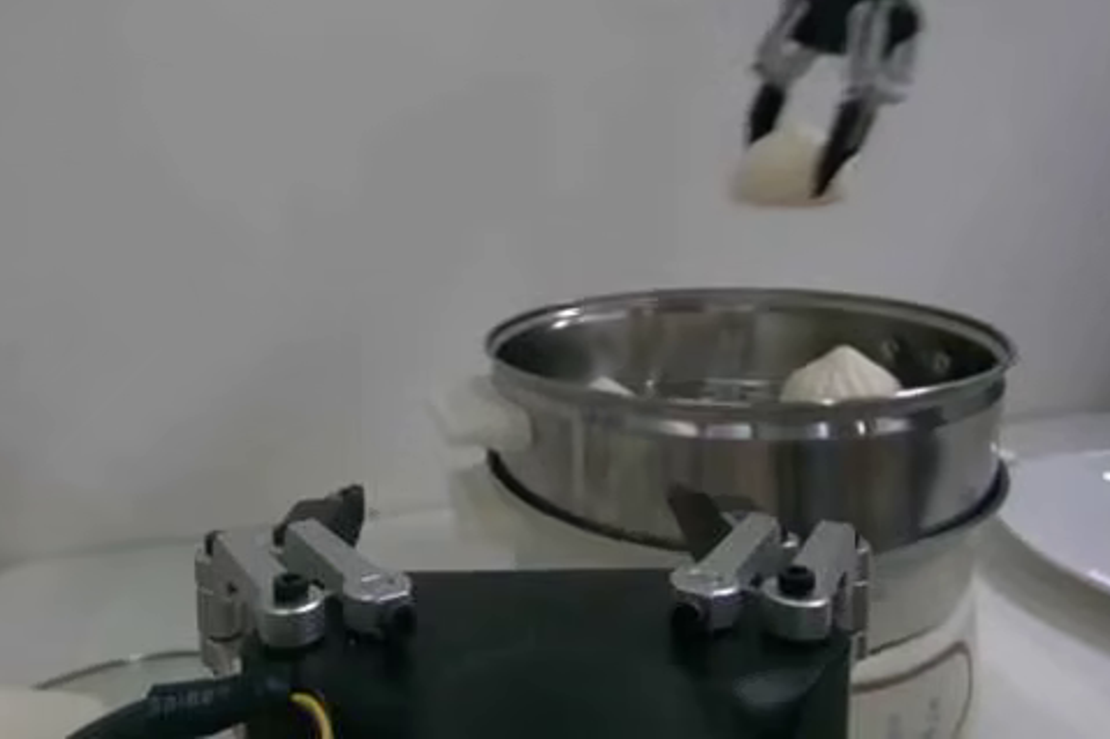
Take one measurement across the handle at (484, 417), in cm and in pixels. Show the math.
Physical size ≈ 3.8 cm
Opposite edges: (457, 446), (504, 398)
Apparent size = √((504 - 457)² + (446 - 398)²) = 67 px
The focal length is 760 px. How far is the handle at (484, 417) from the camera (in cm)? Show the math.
Depth = focal length · physical size / apparent size = 760 · 3.8 / 67 = 43.1 cm
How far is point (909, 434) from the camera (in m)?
0.334
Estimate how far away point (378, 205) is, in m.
0.688
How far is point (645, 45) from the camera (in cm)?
70.5
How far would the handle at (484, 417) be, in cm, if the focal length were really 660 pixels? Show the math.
Depth = focal length · physical size / apparent size = 660 · 3.8 / 67 = 37.4 cm
